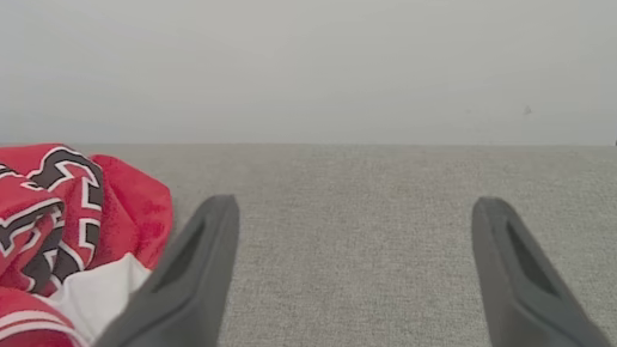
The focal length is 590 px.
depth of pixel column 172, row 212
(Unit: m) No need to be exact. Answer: 0.37 m
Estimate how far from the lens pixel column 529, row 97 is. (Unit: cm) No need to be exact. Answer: 61 cm
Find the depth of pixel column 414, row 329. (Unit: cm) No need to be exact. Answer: 30 cm
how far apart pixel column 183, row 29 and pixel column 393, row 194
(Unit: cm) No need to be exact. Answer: 33 cm
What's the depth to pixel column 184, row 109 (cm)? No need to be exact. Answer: 67 cm
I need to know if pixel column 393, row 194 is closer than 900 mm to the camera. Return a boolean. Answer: True
